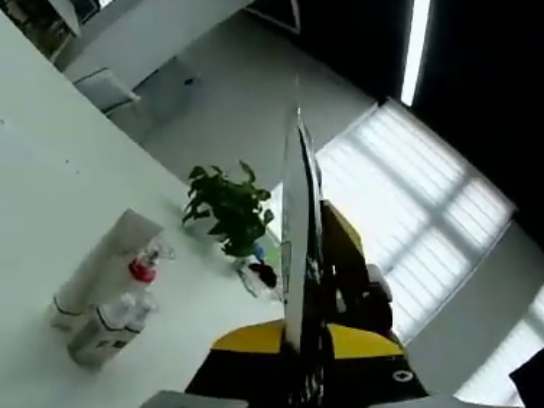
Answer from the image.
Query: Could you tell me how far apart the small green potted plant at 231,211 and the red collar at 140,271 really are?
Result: Approximately 2.5 feet.
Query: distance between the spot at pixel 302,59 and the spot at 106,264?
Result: Straight line: 11.4 feet.
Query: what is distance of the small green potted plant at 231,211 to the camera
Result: 3.5 feet from the camera.
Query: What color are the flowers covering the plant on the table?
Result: The plant shows no flowers, only green leaves.
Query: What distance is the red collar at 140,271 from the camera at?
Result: About 1.0 feet from the camera.
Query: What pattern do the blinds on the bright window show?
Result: Thin parallel stripes
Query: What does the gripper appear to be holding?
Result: A thin, flat, upright object
